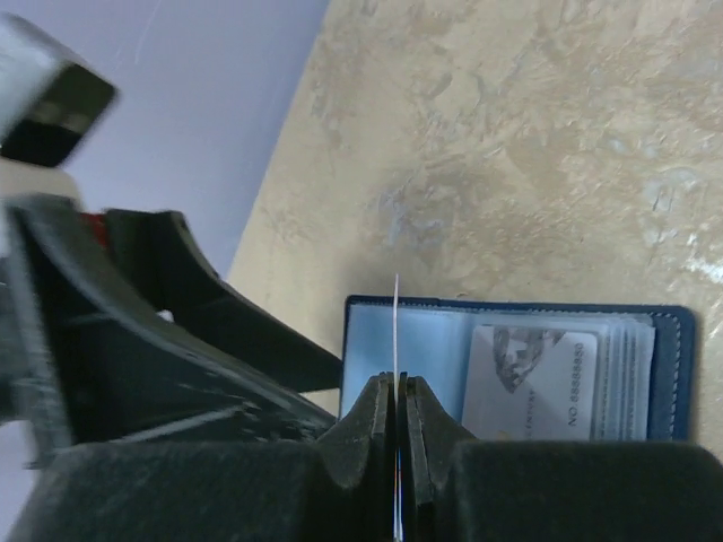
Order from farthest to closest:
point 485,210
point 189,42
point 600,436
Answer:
point 189,42
point 485,210
point 600,436

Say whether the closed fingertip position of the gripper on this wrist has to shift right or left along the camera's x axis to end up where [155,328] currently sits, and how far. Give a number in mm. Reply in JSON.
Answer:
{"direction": "left", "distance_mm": 75}

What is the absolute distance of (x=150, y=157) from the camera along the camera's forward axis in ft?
1.449

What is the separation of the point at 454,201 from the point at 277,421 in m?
0.126

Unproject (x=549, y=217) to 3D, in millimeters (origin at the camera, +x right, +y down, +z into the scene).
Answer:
(71, -20, 180)

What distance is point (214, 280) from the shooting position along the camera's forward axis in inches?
9.60

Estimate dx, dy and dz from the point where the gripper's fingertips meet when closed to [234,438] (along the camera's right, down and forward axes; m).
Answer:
(-0.053, 0.027, 0.017)

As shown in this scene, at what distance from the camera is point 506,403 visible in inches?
6.59

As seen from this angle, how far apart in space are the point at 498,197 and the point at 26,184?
0.562 feet

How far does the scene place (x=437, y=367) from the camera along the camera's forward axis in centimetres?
19.4

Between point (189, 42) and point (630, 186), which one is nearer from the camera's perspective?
point (630, 186)

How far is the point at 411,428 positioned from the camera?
95mm

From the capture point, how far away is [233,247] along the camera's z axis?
0.506 metres

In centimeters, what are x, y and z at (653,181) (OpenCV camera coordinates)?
(9.3, -2.9, 14.8)

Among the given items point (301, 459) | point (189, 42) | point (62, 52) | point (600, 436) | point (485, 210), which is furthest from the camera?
point (189, 42)

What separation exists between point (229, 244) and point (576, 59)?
0.389 metres

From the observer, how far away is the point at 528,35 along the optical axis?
0.681ft

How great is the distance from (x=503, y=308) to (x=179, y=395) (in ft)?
0.384

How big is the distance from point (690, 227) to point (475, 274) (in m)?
0.087

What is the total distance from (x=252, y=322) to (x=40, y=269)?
0.105 m

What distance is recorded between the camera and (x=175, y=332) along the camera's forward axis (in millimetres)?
161

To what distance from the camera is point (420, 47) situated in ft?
0.909

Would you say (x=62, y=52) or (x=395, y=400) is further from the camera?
(x=62, y=52)

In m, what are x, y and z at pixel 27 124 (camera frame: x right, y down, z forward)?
(-0.115, -0.051, 0.180)

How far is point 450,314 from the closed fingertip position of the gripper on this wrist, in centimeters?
5.6

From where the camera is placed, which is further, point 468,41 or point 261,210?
point 261,210

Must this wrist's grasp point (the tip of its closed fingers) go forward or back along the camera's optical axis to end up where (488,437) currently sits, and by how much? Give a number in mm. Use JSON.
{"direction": "forward", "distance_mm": 22}
